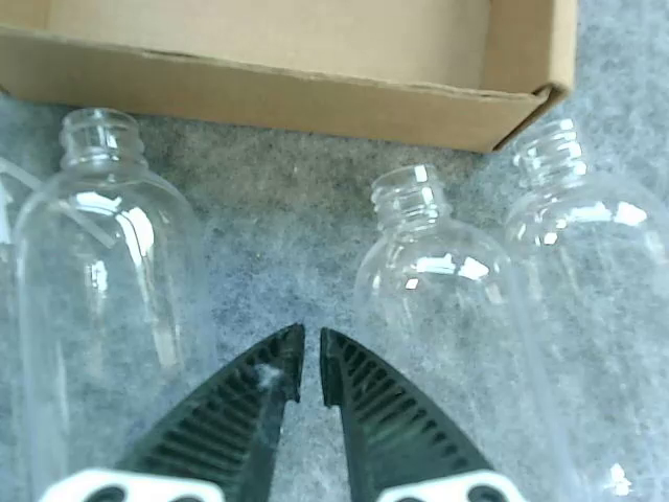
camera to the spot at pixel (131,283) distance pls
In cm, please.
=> 13.6 centimetres
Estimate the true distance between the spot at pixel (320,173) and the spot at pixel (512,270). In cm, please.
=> 6.6 centimetres
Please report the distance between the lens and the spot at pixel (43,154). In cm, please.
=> 14.0 centimetres
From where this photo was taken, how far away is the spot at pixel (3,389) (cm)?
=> 12.8 centimetres
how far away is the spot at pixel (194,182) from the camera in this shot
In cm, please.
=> 14.3 centimetres
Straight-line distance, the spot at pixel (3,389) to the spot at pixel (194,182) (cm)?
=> 7.7 centimetres
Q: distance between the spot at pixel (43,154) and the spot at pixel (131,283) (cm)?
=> 4.7 centimetres
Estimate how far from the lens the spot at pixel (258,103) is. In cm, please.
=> 12.7 centimetres
